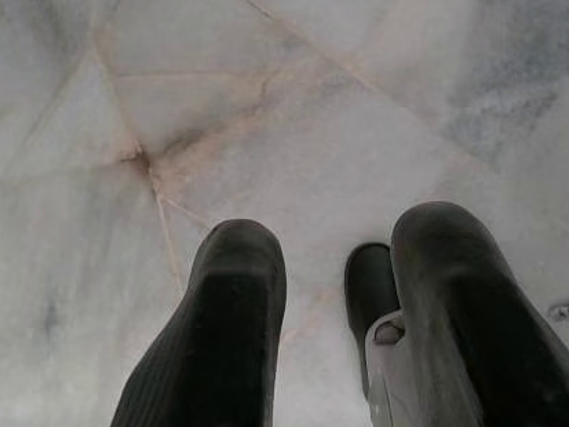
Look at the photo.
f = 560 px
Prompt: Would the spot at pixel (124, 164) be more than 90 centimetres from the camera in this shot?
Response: no

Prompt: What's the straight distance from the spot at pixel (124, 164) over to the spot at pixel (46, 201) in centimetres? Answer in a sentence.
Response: The straight-line distance between the spot at pixel (124, 164) and the spot at pixel (46, 201) is 10.2 centimetres.

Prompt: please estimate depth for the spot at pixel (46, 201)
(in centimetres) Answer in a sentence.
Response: The distance from the camera to the spot at pixel (46, 201) is 65.4 centimetres.

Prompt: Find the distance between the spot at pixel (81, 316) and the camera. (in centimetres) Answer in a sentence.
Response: In camera coordinates, the spot at pixel (81, 316) has a depth of 65.8 centimetres.

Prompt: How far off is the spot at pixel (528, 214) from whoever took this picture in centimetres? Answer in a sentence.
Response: The spot at pixel (528, 214) sits 63.4 centimetres from the camera.

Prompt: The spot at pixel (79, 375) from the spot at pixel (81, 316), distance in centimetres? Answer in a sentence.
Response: The direct distance between the spot at pixel (79, 375) and the spot at pixel (81, 316) works out to 7.1 centimetres.

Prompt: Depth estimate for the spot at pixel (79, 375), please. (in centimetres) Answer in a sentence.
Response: The depth of the spot at pixel (79, 375) is 66.0 centimetres.

